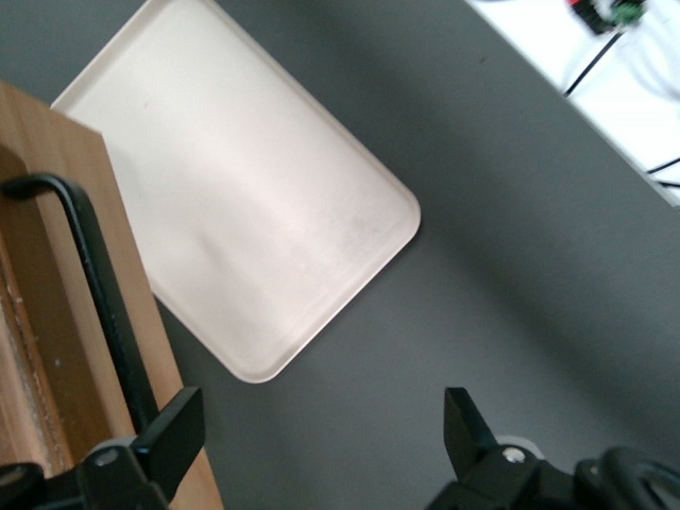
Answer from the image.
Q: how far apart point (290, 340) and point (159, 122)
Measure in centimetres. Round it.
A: about 28 centimeters
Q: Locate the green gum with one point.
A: I don't see any green gum in this image.
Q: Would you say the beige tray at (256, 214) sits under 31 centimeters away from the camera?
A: nope
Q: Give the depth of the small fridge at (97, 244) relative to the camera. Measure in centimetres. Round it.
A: I'd need a view that shows the small fridge, and this one doesn't.
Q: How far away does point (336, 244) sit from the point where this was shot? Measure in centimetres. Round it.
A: about 45 centimeters
